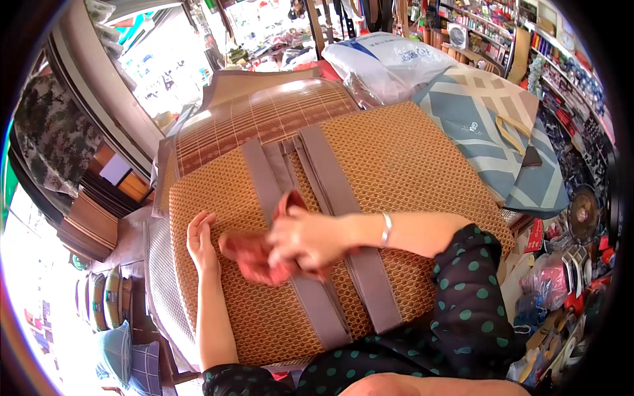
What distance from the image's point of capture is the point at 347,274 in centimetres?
34.0

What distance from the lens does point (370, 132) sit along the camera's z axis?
470 mm

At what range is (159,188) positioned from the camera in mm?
515

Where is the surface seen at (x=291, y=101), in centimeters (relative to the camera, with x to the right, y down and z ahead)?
(-6.1, -30.4, 57.7)

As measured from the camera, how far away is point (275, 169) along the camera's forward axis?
1.492 feet

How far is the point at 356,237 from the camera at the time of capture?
31.0 cm

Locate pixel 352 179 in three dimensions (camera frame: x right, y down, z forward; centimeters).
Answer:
(8.6, -4.3, 40.9)

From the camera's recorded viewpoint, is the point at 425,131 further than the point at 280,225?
Yes

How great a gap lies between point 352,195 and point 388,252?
0.422 ft

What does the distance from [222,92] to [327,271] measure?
0.814 m

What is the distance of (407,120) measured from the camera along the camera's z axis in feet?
1.541

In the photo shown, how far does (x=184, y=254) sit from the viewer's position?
395 mm

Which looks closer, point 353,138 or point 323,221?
point 323,221

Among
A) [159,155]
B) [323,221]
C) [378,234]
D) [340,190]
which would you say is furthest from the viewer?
[159,155]

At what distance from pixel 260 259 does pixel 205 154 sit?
389mm

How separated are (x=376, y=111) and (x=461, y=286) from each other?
46.7 centimetres

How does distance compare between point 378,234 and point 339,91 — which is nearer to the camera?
point 378,234

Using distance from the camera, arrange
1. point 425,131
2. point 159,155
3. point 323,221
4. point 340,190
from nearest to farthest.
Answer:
point 323,221 < point 340,190 < point 425,131 < point 159,155

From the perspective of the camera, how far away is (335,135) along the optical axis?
473 mm

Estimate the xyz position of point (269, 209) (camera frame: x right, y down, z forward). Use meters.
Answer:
(-0.085, 0.019, 0.409)

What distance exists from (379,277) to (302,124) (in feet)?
1.453

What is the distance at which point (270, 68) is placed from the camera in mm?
1275

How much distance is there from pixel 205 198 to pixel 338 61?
66.4 cm
